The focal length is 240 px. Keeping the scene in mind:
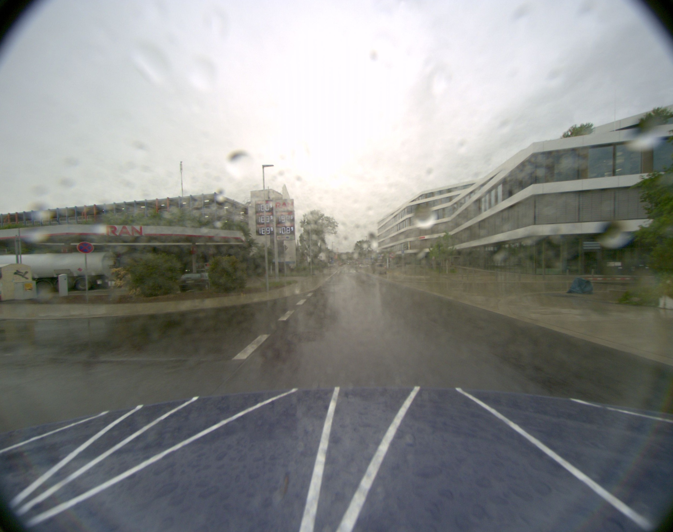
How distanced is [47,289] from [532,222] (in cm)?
4593

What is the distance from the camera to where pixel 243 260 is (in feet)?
129

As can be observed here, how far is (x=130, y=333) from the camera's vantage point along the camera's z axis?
12637 millimetres

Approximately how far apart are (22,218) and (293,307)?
89.9 m

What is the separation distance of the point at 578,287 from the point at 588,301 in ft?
3.49

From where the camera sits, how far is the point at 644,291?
8372 millimetres

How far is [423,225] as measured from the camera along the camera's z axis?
3074 inches

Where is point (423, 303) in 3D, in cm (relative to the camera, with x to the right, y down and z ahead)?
(358, 144, 984)

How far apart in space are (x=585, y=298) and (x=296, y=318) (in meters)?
12.3

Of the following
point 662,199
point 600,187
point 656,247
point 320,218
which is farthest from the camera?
point 320,218

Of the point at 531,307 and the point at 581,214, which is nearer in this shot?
the point at 531,307

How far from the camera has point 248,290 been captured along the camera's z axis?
16.6 meters

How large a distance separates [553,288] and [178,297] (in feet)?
72.6

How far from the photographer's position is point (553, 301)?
9.04 m

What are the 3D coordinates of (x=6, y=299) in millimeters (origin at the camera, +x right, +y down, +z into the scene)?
(-19279, 1777, 13766)

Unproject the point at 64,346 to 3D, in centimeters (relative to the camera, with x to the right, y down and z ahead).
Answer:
(-689, 195, 595)

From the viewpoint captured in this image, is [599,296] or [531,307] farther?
[599,296]

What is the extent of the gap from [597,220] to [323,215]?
59.0m

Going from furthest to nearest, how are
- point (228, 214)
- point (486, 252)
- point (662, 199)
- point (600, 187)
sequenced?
point (228, 214) > point (486, 252) > point (600, 187) > point (662, 199)

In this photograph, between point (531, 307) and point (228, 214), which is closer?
point (531, 307)

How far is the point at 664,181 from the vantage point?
8.54m

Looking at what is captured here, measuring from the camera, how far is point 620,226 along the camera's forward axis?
73.9 feet

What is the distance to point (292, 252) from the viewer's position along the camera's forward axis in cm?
6229
